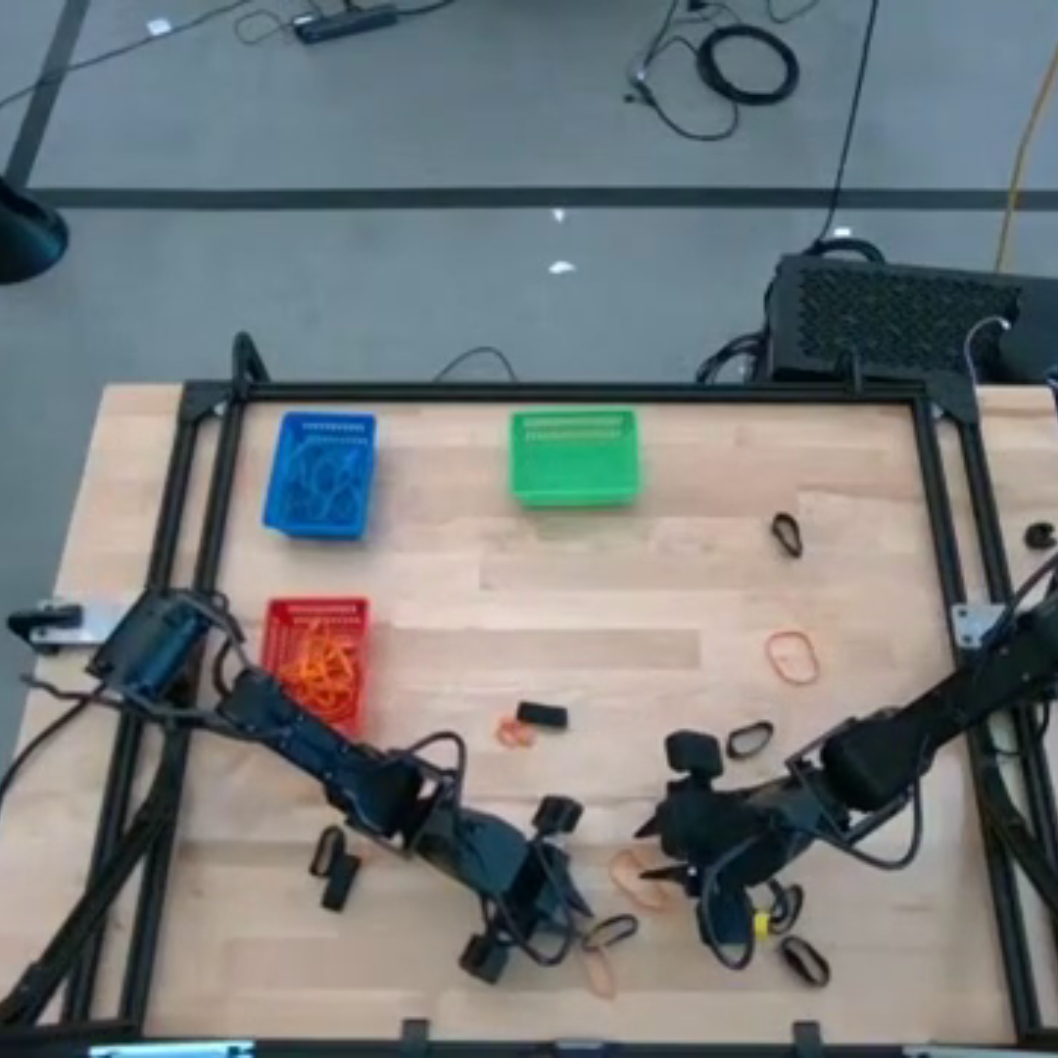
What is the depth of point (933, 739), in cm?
70.8
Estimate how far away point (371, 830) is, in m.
0.811
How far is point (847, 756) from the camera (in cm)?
74.3
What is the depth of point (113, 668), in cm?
66.3
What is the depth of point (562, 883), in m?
0.829
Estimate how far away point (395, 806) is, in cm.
81.6
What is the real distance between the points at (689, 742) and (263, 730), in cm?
38.2
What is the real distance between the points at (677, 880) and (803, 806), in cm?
17.8
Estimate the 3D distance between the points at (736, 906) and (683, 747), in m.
0.141
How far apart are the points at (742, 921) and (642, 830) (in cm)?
12.8
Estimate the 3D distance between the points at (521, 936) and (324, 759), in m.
0.269
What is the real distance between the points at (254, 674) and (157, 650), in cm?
7.0
